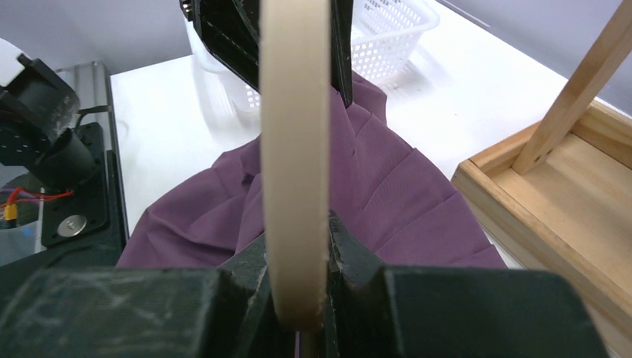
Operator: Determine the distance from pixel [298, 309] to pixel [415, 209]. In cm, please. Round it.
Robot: 23 centimeters
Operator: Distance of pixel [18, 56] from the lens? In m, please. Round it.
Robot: 0.31 meters
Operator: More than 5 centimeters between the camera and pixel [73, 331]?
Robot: nope
